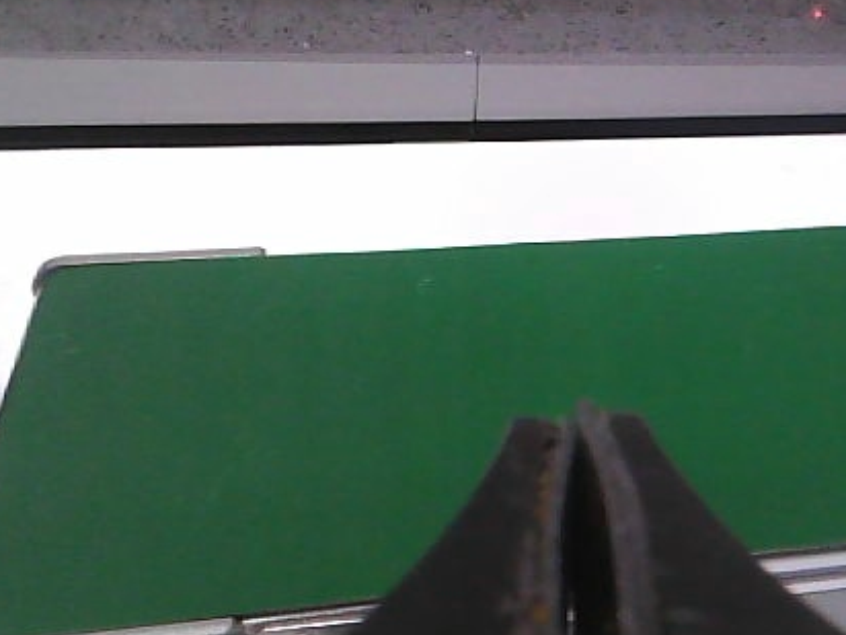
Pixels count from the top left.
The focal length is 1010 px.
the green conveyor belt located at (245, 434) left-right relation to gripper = Left
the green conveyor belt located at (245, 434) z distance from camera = 321 millimetres
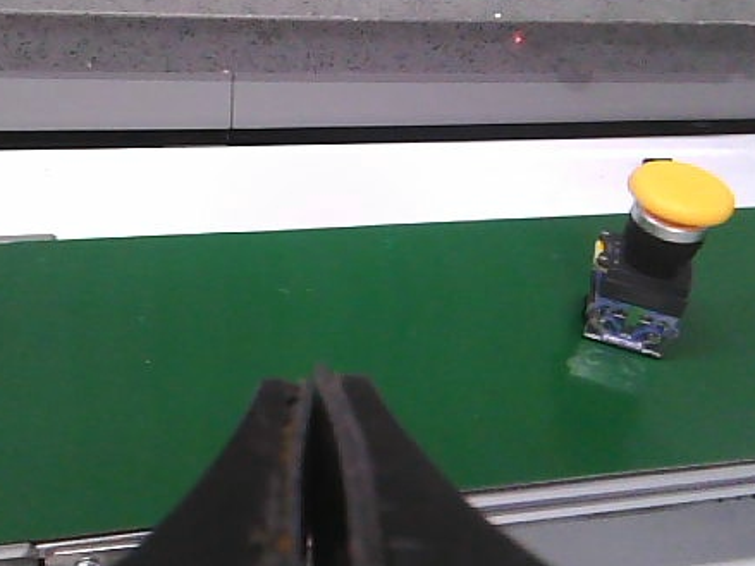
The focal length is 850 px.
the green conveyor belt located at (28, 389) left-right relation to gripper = Left
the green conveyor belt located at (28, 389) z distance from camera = 319 millimetres
